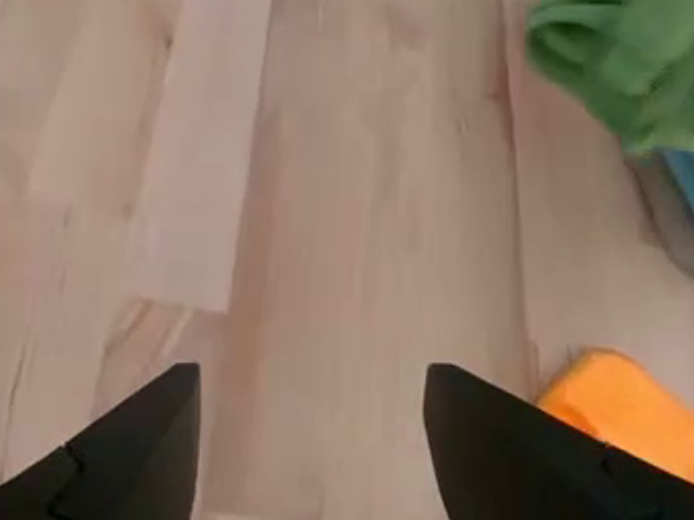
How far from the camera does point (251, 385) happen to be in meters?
0.26

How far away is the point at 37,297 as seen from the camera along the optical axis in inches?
9.68

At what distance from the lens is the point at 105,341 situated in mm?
248

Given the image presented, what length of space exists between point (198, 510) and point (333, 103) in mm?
204

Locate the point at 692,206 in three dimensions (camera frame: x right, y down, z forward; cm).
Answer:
(17.9, -2.8, 36.9)

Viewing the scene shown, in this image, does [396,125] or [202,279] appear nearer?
[202,279]

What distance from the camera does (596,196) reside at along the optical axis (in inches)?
14.39

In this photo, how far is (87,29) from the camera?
307 mm

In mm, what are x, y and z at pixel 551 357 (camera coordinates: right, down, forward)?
(92, 45, 313)

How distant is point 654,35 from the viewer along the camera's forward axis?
0.25 m

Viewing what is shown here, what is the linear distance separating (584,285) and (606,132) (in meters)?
0.10

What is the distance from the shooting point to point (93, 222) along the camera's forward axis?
267 mm

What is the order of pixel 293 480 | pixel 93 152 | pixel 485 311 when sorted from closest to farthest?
1. pixel 293 480
2. pixel 93 152
3. pixel 485 311

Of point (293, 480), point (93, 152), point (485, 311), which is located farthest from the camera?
point (485, 311)

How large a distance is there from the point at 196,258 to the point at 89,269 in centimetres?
4.5

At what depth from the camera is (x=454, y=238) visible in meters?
0.32

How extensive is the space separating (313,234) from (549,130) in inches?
6.20

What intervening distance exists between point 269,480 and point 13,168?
0.17m

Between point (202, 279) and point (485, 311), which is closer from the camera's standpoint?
point (202, 279)

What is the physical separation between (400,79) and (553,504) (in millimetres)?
310

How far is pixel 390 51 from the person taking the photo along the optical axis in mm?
364

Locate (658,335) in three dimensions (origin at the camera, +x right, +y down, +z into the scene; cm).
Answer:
(15.0, 3.7, 33.8)
